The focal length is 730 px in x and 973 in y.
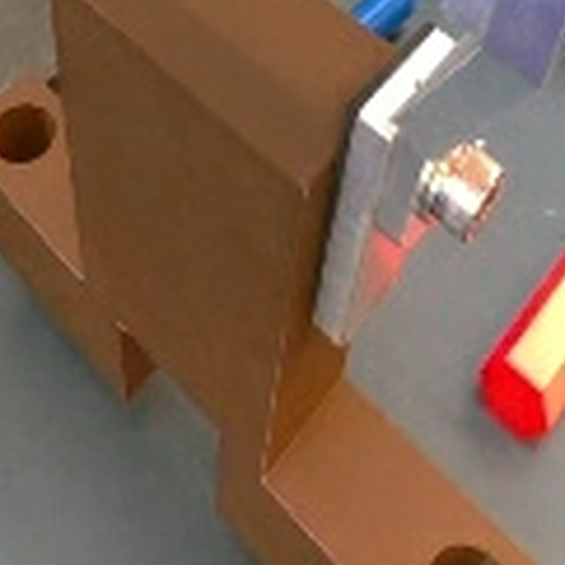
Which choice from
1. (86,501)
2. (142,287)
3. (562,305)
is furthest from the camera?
(562,305)

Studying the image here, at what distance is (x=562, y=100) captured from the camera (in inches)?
12.08

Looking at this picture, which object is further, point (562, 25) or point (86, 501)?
point (86, 501)

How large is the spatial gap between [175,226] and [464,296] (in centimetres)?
13.1

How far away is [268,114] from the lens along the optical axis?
0.418 ft

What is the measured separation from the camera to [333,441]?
0.616 ft

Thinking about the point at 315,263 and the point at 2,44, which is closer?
the point at 315,263

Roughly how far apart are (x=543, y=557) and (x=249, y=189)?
0.428 ft

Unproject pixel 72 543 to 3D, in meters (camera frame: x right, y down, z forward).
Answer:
(-0.058, 0.055, 0.197)

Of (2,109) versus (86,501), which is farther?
(2,109)

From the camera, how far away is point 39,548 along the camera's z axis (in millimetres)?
195

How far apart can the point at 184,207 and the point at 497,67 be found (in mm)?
64

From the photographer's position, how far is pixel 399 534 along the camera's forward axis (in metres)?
0.178

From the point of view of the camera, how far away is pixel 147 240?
16.3cm

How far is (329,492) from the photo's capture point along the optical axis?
180mm

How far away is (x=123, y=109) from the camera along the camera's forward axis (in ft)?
0.478

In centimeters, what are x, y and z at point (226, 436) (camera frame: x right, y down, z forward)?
(-1.4, 2.9, 18.0)

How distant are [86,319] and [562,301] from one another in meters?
0.140

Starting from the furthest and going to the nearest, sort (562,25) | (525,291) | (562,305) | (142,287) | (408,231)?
(525,291) → (562,305) → (142,287) → (408,231) → (562,25)

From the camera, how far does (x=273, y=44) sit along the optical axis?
13.7 centimetres

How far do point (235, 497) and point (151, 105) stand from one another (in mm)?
88

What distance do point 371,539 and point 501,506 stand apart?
0.057 meters

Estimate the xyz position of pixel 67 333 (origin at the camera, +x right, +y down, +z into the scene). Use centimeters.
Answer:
(-6.9, 1.2, 22.7)
